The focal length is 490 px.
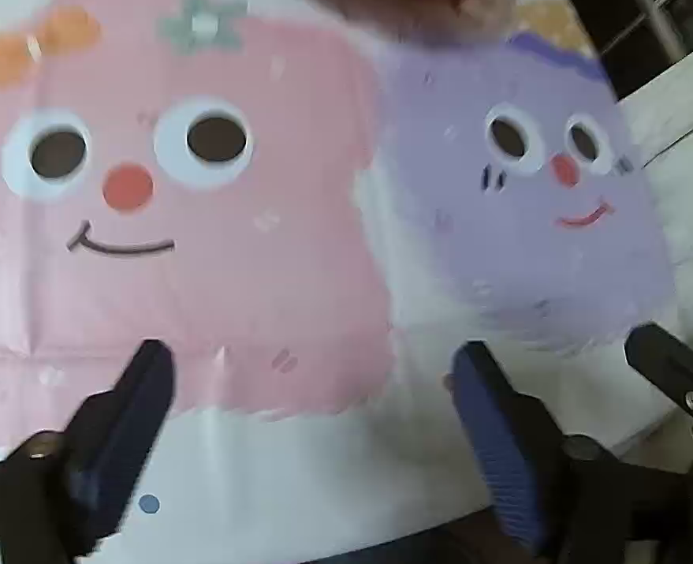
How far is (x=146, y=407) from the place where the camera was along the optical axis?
0.306ft

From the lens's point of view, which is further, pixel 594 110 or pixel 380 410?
pixel 594 110

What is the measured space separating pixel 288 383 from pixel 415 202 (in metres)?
0.160

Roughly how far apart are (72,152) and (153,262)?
98 mm

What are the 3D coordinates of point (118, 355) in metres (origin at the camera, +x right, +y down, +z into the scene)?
(-0.137, 0.048, 0.272)

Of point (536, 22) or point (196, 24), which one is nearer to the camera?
point (196, 24)

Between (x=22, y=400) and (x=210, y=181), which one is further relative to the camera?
(x=210, y=181)

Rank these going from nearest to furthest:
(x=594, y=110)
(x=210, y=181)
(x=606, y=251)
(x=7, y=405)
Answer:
(x=7, y=405)
(x=210, y=181)
(x=606, y=251)
(x=594, y=110)

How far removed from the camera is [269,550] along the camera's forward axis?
27.4 centimetres

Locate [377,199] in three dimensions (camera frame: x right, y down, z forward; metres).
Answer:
(0.022, -0.059, 0.346)

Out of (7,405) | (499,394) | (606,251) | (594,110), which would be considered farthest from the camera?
(594,110)

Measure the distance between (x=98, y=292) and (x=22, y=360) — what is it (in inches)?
2.68

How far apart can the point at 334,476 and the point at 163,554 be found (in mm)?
121

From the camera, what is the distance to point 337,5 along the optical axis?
0.376 metres

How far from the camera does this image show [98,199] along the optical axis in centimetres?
28.5

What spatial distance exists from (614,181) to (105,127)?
18.28 inches

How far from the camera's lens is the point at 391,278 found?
33.7 cm

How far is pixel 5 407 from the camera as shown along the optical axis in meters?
0.241

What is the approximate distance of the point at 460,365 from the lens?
0.364 ft

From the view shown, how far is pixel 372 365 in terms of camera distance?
32.0cm

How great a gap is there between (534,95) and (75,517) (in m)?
0.480

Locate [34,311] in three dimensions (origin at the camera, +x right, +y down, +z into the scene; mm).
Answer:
(-193, 23, 259)

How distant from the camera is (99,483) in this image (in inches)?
2.74
